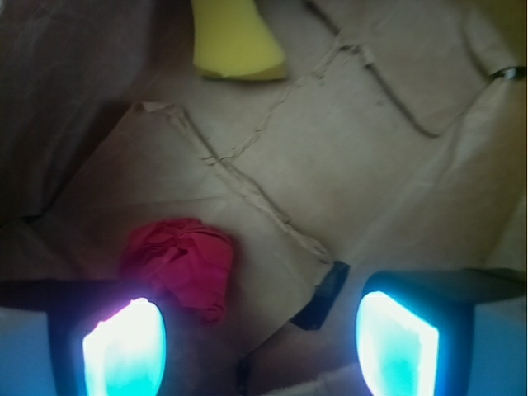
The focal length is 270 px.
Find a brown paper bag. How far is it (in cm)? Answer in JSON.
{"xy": [395, 189], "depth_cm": 17.9}
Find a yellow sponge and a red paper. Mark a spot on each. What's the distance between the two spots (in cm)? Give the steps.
Yellow sponge: pixel (235, 41), depth ≈ 13.4 cm
Red paper: pixel (182, 263), depth ≈ 13.7 cm
Gap across the image ≈ 11.5 cm
Depth gap = 13.7 - 13.4 = 0.3 cm
Straight-line distance = √(gap across the image² + depth gap²) = √(11.5² + 0.3²) = 11.5 cm
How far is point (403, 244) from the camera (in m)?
0.179
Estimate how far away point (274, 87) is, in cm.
17.0
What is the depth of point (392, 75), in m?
0.170
